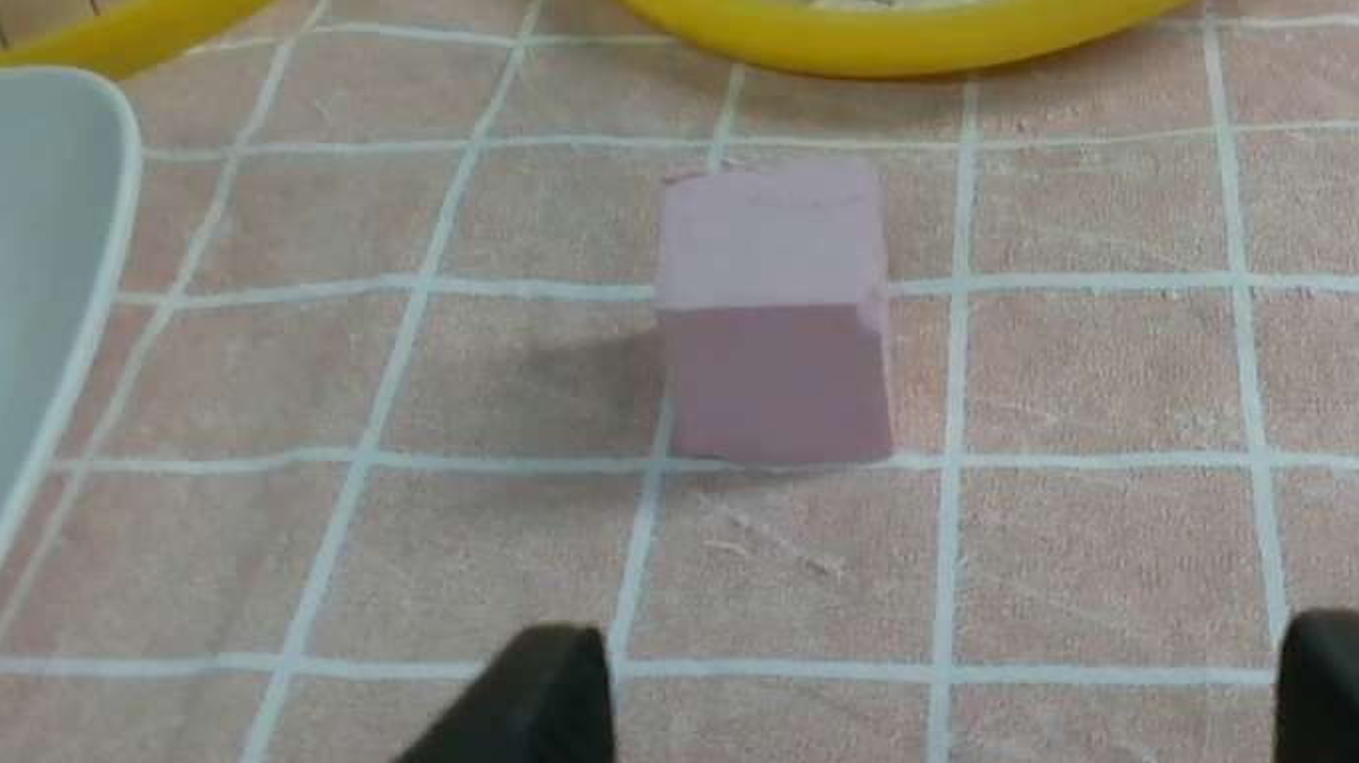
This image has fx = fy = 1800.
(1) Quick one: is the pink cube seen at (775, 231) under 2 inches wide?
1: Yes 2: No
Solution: 1
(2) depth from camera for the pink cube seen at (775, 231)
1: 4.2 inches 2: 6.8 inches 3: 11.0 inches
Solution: 3
